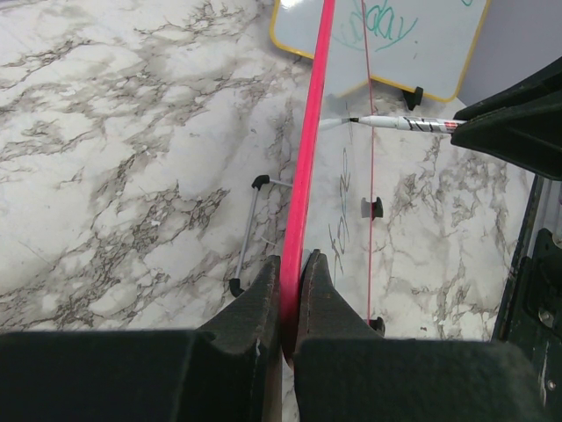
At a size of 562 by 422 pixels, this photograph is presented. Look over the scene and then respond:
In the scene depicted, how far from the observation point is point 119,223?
0.38 metres

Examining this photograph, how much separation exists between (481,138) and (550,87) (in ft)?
0.17

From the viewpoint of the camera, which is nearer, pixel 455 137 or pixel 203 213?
pixel 455 137

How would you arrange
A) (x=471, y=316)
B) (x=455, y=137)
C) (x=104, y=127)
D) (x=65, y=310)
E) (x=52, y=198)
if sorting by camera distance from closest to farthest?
(x=455, y=137) < (x=65, y=310) < (x=52, y=198) < (x=104, y=127) < (x=471, y=316)

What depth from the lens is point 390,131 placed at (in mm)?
613

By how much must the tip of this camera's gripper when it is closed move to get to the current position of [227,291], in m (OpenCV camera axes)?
(-0.057, 0.058, 0.230)

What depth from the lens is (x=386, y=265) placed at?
0.47 meters

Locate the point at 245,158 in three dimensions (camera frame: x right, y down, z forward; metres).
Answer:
(-0.042, -0.064, 0.470)

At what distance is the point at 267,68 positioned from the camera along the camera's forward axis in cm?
57.2

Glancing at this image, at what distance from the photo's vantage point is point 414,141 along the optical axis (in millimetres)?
625

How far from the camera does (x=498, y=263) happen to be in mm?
553

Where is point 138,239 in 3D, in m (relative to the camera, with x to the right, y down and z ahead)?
(-0.135, 0.027, 0.375)

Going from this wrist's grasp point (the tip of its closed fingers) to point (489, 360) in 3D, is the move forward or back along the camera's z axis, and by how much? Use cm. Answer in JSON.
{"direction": "back", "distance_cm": 11.6}

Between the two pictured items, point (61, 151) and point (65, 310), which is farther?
point (61, 151)

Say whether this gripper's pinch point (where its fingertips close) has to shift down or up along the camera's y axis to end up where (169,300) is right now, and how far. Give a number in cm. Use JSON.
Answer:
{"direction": "down", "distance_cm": 6.1}

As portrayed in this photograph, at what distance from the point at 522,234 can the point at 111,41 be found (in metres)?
0.68

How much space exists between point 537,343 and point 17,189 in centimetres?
63.9

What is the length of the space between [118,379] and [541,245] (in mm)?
728

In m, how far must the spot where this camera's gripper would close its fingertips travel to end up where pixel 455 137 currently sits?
0.18

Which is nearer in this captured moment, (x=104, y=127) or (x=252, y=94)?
(x=104, y=127)

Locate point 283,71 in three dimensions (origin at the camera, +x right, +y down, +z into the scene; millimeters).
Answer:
(5, -211, 580)

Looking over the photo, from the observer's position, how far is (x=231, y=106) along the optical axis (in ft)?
1.65

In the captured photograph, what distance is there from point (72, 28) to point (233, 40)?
20.6 cm

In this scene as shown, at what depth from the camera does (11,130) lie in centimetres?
38.4

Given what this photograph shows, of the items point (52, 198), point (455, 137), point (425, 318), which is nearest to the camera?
point (455, 137)

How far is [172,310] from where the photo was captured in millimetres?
353

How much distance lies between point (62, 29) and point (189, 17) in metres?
0.17
